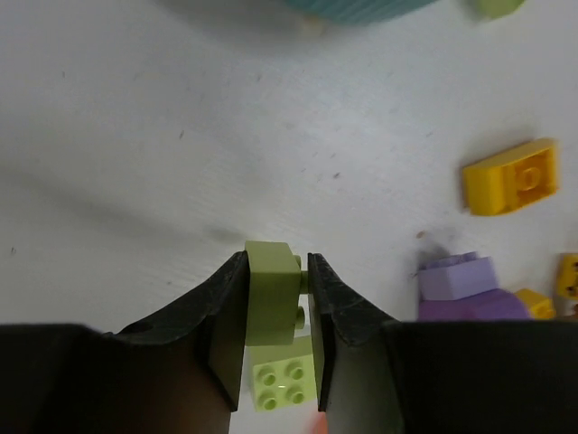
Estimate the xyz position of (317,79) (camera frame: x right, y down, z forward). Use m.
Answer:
(0.013, -0.074, 0.182)

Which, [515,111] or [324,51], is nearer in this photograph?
[324,51]

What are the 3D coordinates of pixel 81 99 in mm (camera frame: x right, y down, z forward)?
(-93, -54, 155)

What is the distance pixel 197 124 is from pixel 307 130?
0.06 metres

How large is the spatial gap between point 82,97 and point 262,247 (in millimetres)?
103

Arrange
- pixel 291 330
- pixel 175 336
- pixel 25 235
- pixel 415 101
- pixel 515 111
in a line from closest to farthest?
pixel 175 336
pixel 291 330
pixel 25 235
pixel 415 101
pixel 515 111

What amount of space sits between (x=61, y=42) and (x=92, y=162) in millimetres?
51

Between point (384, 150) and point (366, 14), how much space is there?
7.3 centimetres

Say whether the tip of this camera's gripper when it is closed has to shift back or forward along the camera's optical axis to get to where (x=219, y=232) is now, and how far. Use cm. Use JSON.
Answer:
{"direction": "forward", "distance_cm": 3.7}

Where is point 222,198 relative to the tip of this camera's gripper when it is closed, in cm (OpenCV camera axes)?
(-3.0, -2.8, 3.4)

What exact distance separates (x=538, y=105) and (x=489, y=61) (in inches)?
1.97

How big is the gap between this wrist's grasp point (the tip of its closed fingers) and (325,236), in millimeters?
62

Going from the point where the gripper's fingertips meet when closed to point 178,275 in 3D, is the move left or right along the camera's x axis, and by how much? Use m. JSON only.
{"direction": "left", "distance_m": 0.054}

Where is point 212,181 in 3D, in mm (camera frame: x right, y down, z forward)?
(-40, -21, 180)

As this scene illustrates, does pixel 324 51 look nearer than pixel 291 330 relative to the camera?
No

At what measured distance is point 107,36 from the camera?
0.15 m

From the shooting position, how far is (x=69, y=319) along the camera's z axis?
0.17 meters

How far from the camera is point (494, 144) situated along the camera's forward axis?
224 mm

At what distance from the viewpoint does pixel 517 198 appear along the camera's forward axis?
215 millimetres

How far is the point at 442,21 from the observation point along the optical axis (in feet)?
0.64

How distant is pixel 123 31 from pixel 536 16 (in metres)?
0.23

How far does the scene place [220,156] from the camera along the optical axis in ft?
0.58

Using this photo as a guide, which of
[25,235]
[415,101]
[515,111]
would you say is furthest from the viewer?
[515,111]

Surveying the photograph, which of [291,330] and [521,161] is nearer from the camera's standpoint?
[291,330]

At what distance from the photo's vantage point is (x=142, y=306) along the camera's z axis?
184 mm

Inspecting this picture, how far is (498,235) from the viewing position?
0.24 meters

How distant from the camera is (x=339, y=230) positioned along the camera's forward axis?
0.679 ft
